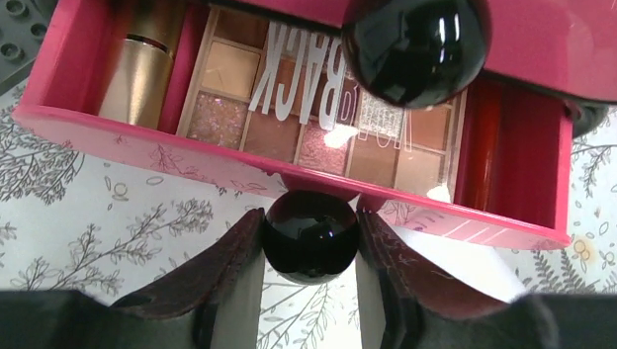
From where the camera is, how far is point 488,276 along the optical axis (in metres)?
0.249

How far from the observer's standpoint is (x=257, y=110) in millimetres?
145

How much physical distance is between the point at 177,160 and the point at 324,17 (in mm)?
64

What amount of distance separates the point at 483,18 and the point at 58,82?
0.350 ft

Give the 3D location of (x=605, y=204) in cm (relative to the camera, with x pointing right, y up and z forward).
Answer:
(20.0, -2.0, 27.8)

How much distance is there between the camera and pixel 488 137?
0.543ft

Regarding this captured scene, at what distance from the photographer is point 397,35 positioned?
0.077 metres

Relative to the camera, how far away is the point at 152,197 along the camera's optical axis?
21.6 centimetres

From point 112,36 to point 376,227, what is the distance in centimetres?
9.9

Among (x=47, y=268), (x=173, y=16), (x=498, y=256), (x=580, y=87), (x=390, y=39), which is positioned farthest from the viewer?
(x=498, y=256)

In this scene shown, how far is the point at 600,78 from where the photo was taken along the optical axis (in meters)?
0.110

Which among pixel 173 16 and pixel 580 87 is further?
pixel 173 16

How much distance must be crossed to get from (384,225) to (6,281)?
0.178m

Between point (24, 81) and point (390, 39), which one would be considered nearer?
point (390, 39)

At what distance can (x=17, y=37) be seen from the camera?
209 mm

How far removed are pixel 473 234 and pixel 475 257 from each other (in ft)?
0.343

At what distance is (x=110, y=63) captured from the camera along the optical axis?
130mm

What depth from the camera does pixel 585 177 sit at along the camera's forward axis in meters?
0.278

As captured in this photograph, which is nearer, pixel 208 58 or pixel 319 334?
pixel 208 58

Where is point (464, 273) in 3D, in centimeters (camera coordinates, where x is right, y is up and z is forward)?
(9.1, -5.8, 24.6)

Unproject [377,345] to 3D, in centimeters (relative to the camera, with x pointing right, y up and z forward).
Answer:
(1.7, -4.1, 10.2)

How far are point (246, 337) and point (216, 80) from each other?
8.4cm

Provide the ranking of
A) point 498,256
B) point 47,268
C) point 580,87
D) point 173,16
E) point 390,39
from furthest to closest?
1. point 498,256
2. point 47,268
3. point 173,16
4. point 580,87
5. point 390,39
